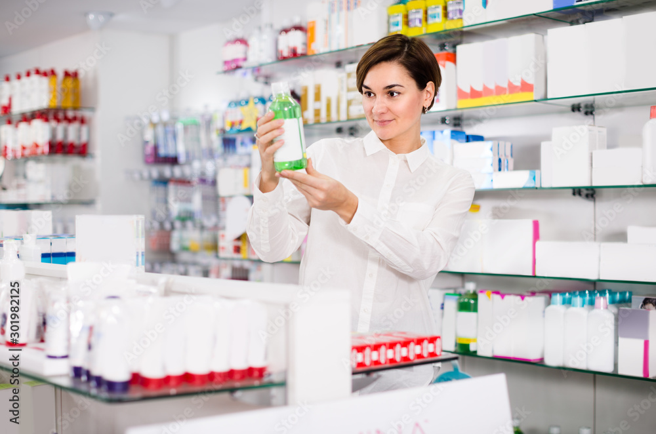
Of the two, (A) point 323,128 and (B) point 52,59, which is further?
(B) point 52,59

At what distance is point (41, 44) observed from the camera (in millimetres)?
6246

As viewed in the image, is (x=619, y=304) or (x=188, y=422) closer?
(x=188, y=422)

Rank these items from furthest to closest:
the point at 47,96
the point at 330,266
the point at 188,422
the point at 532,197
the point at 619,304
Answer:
1. the point at 47,96
2. the point at 532,197
3. the point at 619,304
4. the point at 330,266
5. the point at 188,422

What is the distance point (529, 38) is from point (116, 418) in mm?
2210

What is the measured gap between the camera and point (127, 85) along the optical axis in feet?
18.7

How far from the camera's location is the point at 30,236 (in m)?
2.08

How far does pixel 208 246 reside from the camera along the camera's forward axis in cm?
527

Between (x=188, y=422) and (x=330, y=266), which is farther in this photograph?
(x=330, y=266)

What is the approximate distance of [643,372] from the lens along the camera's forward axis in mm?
2570

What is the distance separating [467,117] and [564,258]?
91cm

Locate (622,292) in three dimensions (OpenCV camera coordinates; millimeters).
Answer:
(1203, 307, 2758)

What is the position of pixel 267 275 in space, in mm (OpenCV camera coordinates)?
(-370, 358, 4156)

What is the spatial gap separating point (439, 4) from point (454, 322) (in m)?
1.50

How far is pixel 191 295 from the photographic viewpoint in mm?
1307

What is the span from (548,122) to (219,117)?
269 centimetres

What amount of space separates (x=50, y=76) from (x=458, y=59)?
3941mm

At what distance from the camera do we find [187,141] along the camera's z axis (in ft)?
18.1

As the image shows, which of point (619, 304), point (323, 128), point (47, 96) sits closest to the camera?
point (619, 304)

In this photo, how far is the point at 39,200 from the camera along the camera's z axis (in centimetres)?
577

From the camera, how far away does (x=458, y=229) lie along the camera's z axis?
1937 millimetres

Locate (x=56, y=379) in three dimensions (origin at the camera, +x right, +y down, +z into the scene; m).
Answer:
(-0.48, 0.29, 1.20)

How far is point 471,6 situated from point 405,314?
5.73 ft
